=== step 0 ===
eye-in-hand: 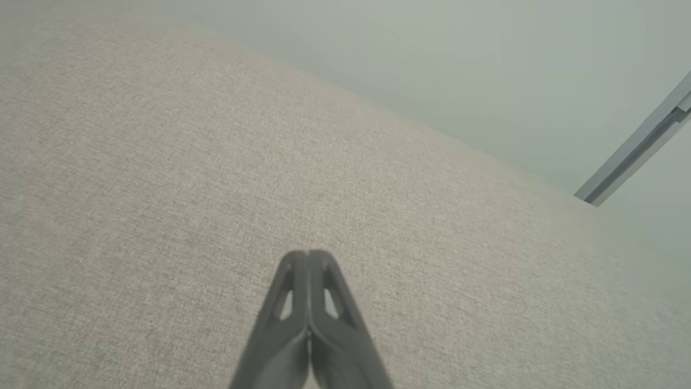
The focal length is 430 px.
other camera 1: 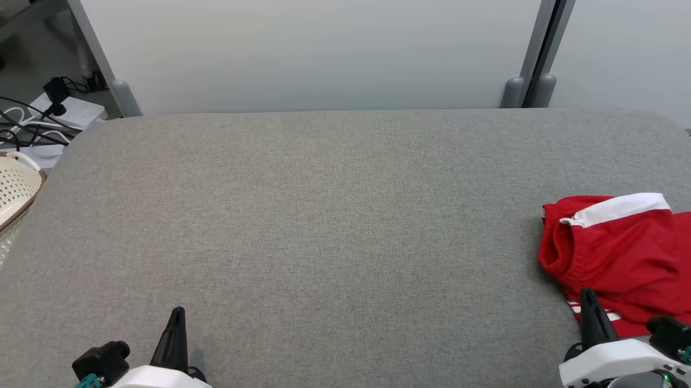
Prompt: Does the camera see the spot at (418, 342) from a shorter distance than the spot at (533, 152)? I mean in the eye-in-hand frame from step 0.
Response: yes

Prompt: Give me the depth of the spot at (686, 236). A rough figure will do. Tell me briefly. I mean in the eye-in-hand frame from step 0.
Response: 91 cm from the camera.

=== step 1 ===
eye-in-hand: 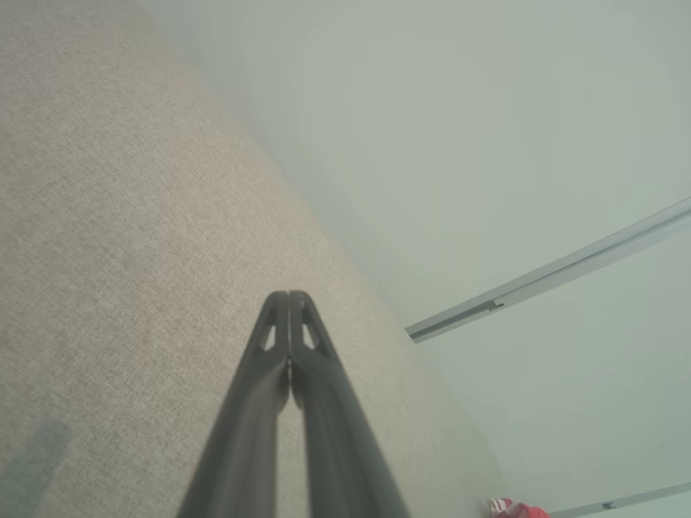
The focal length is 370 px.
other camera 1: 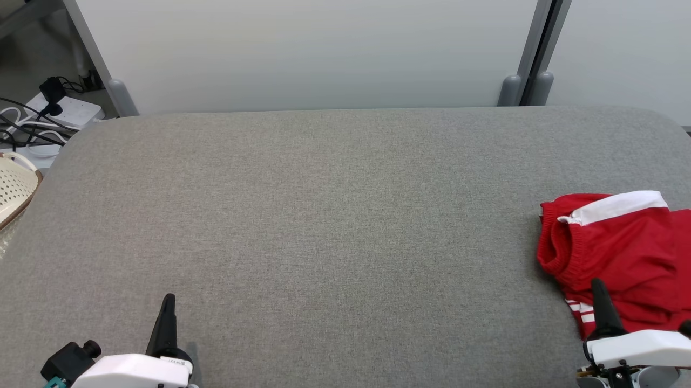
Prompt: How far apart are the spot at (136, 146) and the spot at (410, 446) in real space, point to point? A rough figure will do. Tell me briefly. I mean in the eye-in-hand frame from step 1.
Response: The distance is about 33 cm.

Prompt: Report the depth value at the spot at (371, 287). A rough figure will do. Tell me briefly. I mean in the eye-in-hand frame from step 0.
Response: 24 cm from the camera.

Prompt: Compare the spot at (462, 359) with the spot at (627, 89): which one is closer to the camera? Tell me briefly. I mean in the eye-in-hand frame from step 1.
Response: The spot at (627, 89) is nearer.

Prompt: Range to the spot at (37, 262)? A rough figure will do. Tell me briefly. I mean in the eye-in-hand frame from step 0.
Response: Looks like 17 cm.

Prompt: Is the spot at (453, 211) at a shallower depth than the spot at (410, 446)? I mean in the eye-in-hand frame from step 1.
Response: no

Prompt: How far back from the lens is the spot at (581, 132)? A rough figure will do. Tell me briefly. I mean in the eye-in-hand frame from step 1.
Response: That's 69 cm.

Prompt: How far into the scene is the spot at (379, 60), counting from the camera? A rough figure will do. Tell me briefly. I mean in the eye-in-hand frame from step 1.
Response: Roughly 61 cm from the viewpoint.

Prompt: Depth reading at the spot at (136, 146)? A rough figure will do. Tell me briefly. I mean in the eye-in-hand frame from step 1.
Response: Close to 22 cm.

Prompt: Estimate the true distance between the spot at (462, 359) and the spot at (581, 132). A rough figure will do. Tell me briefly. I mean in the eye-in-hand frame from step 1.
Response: Roughly 59 cm in a straight line.

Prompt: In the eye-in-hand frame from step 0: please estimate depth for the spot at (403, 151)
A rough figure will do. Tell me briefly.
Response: I'd say 39 cm.

